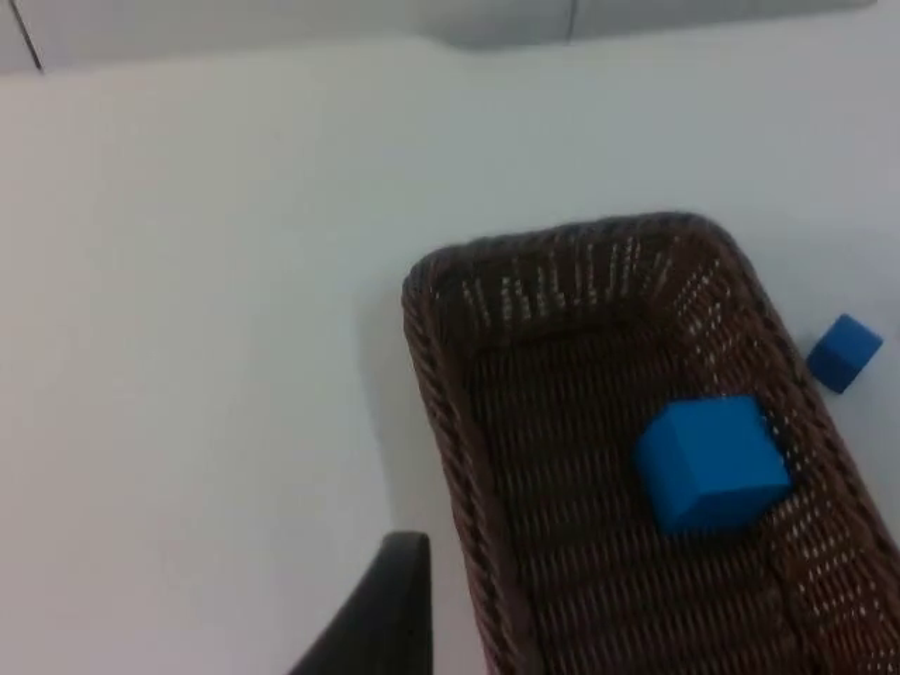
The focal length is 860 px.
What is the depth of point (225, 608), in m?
0.426
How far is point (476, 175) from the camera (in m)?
0.594
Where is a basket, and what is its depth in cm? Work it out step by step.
Position in the image: (438, 395)
Endpoints: (453, 514), (831, 421)
Size in the image = √((831 − 453)² + (514 − 421)²) = 389 px
Physical size ≈ 19.2 cm
Depth = focal length × physical size ÷ size in the image = 860 × 19.2 ÷ 389 = 42.4 cm
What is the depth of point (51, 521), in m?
0.442
